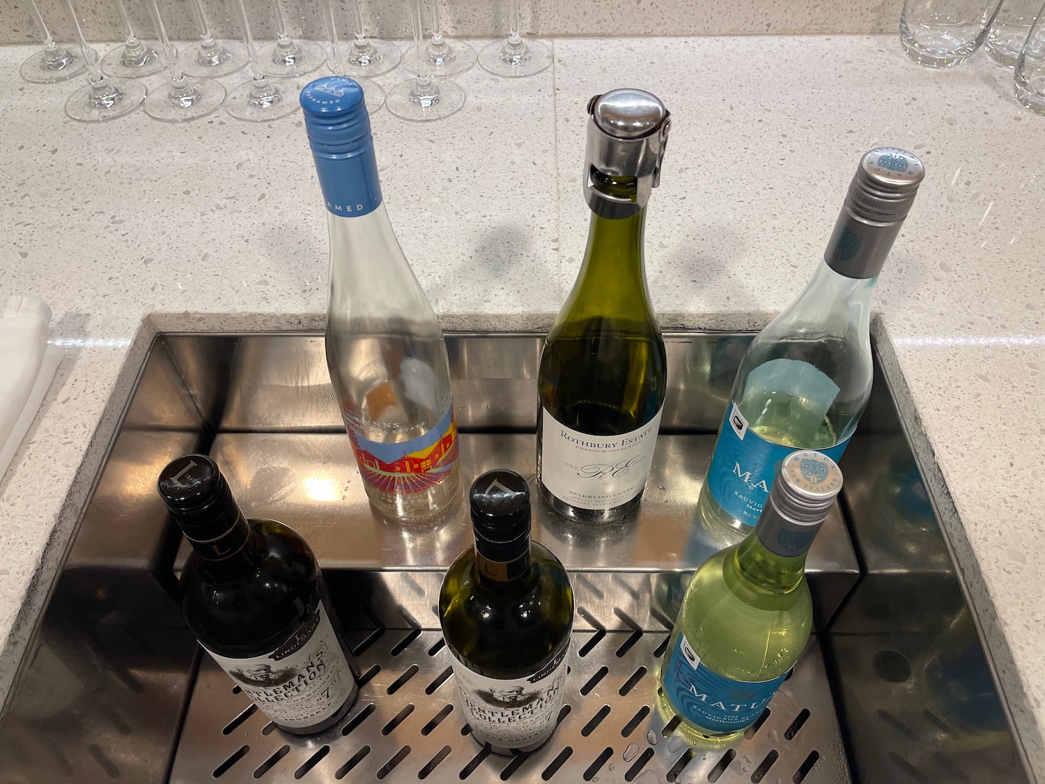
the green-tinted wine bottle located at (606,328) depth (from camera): 633 millimetres
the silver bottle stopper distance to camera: 457 millimetres
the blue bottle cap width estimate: 29 millimetres
